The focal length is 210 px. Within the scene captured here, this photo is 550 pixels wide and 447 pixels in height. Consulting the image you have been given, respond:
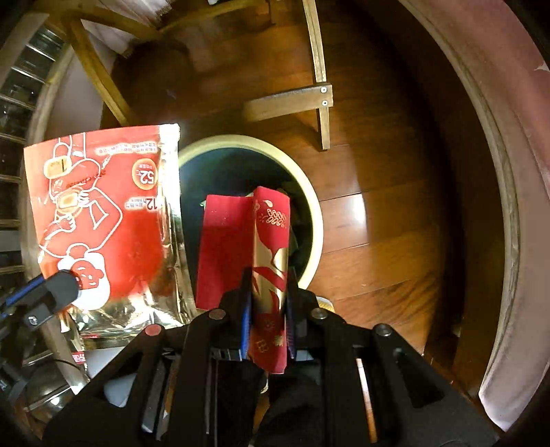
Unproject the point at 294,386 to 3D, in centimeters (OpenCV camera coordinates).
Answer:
(4.5, 31.6, 29.9)

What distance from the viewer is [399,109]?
0.464m

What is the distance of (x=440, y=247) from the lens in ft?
1.444

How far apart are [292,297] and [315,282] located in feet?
1.382

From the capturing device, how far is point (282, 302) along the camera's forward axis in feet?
0.331

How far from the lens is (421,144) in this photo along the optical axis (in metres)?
0.453

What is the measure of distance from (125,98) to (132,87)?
2.07 inches

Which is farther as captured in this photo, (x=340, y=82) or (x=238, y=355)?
(x=340, y=82)

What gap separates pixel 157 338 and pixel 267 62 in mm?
706

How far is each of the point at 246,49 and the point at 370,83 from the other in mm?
413

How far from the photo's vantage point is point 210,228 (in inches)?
5.98

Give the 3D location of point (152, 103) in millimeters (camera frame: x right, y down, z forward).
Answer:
(-418, -402, 589)

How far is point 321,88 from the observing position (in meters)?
0.330

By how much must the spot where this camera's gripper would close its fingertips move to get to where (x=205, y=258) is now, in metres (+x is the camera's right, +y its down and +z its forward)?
(-0.048, -0.006, 0.017)

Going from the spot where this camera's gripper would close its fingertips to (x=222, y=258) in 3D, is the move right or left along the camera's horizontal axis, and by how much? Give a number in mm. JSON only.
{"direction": "left", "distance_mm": 34}

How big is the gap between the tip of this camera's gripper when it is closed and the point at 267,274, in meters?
0.021

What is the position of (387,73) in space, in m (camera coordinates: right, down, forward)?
(0.364, -0.443, 0.469)

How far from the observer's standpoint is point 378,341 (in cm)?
6.3

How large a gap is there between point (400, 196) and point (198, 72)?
0.728m

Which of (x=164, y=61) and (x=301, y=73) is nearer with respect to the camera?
(x=301, y=73)

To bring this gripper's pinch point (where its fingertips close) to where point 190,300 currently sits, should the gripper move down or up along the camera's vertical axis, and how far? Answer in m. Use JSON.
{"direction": "down", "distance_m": 0.026}

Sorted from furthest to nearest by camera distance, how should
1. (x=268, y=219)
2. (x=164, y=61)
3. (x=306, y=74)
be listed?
(x=164, y=61), (x=306, y=74), (x=268, y=219)

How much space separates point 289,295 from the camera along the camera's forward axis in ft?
0.324

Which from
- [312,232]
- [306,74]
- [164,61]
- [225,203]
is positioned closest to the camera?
[225,203]

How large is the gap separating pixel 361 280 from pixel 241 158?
15.72 inches

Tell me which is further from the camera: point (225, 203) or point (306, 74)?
point (306, 74)

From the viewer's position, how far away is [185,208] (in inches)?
14.38
